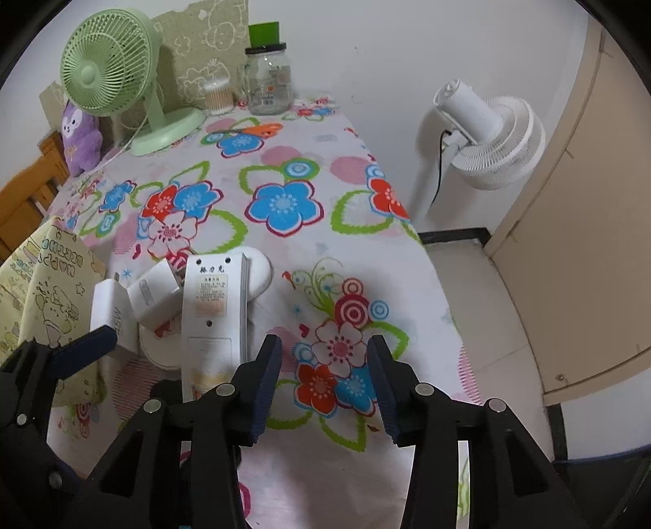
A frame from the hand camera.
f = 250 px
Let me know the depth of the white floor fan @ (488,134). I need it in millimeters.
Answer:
405 millimeters
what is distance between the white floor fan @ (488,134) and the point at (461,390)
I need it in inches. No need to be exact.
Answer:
22 inches
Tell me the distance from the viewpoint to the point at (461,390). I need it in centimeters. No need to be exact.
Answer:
16 centimeters
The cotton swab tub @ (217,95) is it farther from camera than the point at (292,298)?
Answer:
Yes
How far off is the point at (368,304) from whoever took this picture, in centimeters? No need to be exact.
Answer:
20 centimeters
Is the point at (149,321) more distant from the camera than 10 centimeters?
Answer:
Yes
